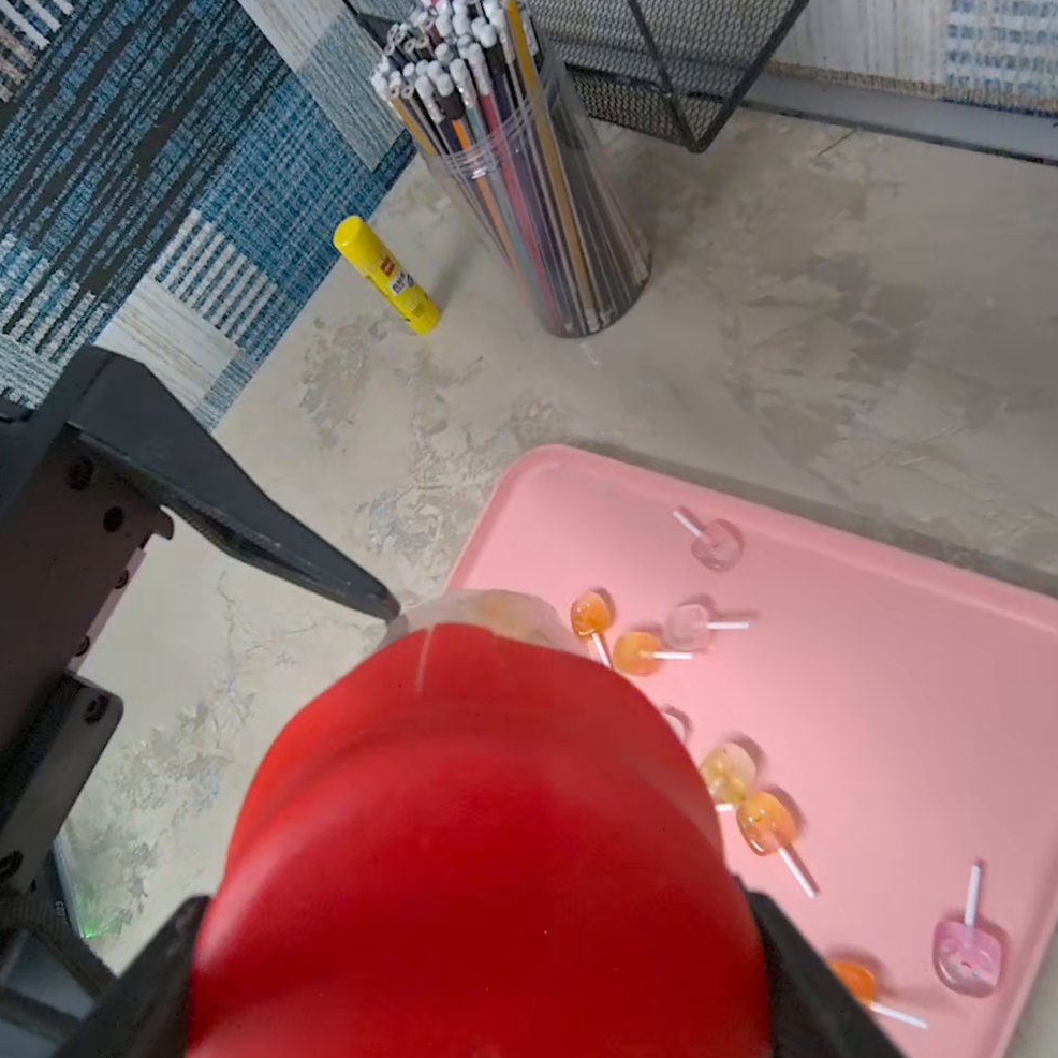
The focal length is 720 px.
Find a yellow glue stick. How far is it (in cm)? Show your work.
Location: (358, 244)
Edge pixels: (340, 225), (435, 324)
Size in the image = √((435 - 340)² + (324 - 225)²) = 137 px
Real size ≈ 9.8 cm
Depth = focal length × real size / size in the image = 720 × 9.8 / 137 = 51.5 cm
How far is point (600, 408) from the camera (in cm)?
44.8
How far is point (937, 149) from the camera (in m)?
0.393
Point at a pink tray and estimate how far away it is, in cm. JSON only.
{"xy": [930, 700], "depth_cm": 29.9}
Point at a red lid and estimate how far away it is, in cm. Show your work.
Location: (480, 1000)
Edge pixels: (211, 906), (745, 902)
Size in the image = √((745 - 211)² + (906 - 902)²) = 534 px
Real size ≈ 6.1 cm
Depth = focal length × real size / size in the image = 720 × 6.1 / 534 = 8.2 cm
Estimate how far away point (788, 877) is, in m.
0.303
